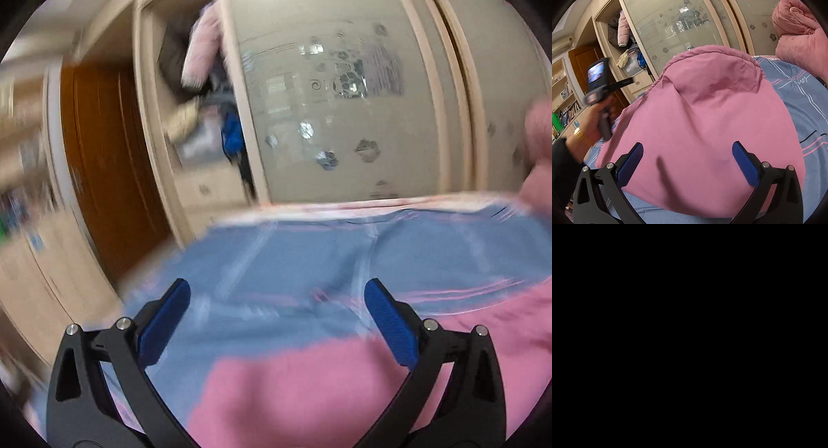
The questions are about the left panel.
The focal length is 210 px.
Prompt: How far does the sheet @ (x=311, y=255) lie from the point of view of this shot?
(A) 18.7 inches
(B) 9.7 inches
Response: A

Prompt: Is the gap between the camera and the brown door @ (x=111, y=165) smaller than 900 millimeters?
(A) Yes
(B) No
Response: B

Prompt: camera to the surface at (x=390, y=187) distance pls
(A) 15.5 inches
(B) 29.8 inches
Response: B

